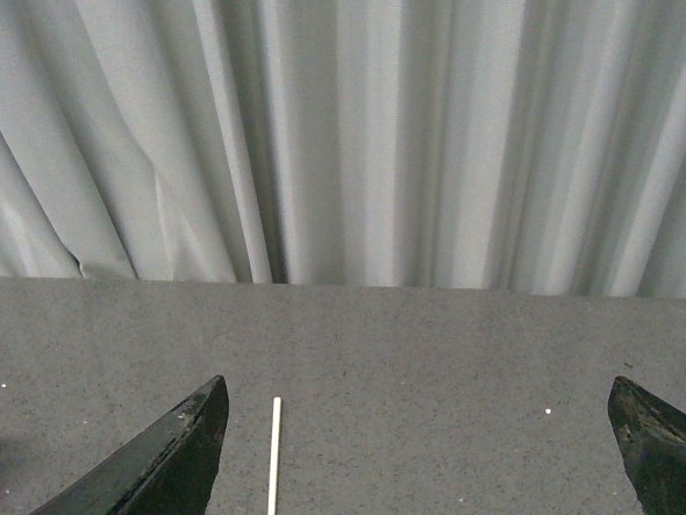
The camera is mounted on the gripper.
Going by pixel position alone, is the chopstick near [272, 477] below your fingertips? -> yes
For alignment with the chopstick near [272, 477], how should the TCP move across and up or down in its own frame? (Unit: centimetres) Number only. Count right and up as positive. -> (-9.5, -27.9)
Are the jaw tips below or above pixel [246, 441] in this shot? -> above
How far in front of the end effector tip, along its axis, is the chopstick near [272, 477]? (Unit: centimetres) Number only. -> 18.9
